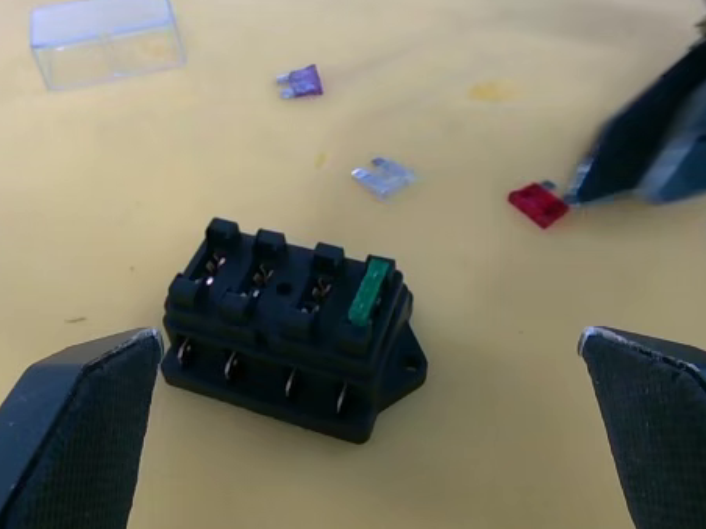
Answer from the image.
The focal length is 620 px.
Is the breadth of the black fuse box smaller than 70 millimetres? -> yes
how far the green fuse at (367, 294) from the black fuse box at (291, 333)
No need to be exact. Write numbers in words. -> twenty-two millimetres
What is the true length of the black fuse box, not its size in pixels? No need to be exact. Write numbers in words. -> seventy-five millimetres
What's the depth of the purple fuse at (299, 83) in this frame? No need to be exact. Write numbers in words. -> two hundred seventy-three millimetres
